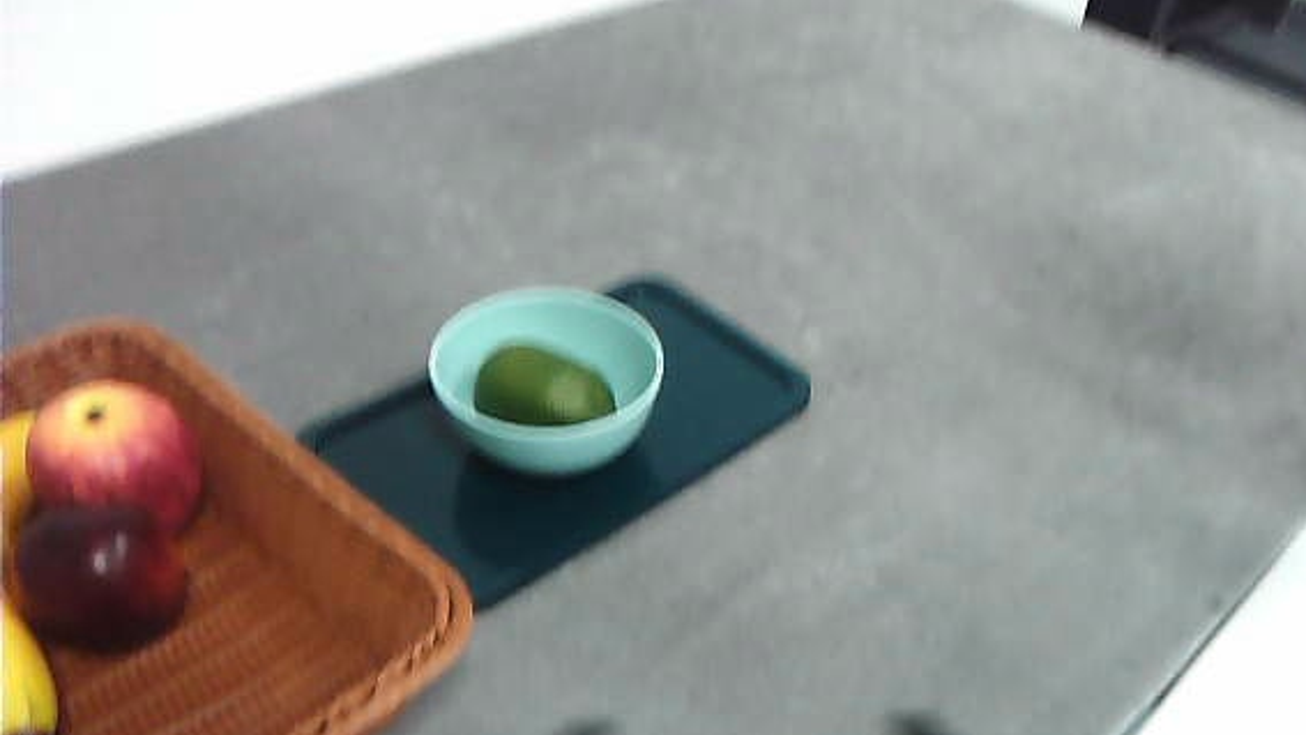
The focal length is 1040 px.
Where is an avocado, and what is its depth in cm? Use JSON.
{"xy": [547, 385], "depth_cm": 55.2}
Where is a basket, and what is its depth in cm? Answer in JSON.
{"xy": [256, 657], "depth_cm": 47.0}
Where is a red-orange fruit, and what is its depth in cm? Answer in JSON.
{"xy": [111, 450], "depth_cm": 46.3}
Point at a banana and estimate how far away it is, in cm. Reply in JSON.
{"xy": [24, 678], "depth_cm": 41.3}
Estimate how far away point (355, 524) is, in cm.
46.0
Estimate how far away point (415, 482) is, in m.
0.562
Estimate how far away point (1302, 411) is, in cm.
66.7
